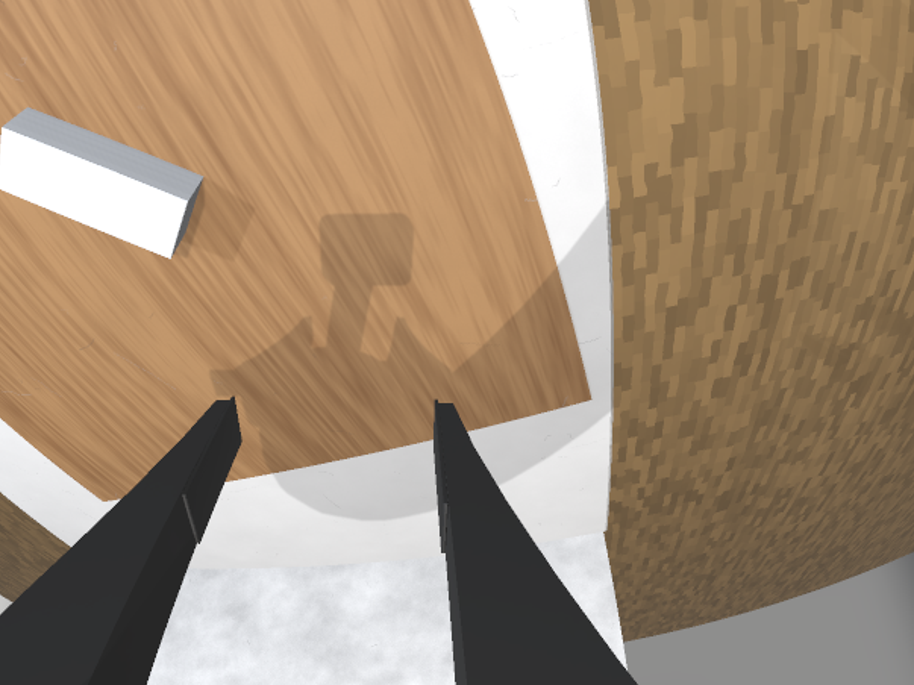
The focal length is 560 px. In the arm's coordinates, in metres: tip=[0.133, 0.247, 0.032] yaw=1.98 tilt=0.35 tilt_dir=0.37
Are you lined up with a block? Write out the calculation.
Block: at (97, 181)
Going straight down, the gripper lands at: (375, 132)
Gap right in the image ≈ -0.104 m
Gap up in the image ≈ -0.004 m
Image right, in the arm's axes = (cos(yaw), sin(yaw)) = (cos(1.98), sin(1.98)) = (-0.398, 0.917)
Image up, in the arm's axes = (-sin(yaw), cos(yaw)) = (-0.917, -0.398)
Move = gap right × image right + gap up × image up = -0.104 × (-0.398, 0.917) + (-0.004) × (-0.917, -0.398) = (0.045, -0.094) m
New position = tip + move = (0.133, 0.247) + (0.045, -0.094) = (0.178, 0.153) m
Length of the move = √(0.045² + (-0.094)²) = 0.104 m
Lined up (within 0.02 m)? 0.104 ≥ 0.02, so no
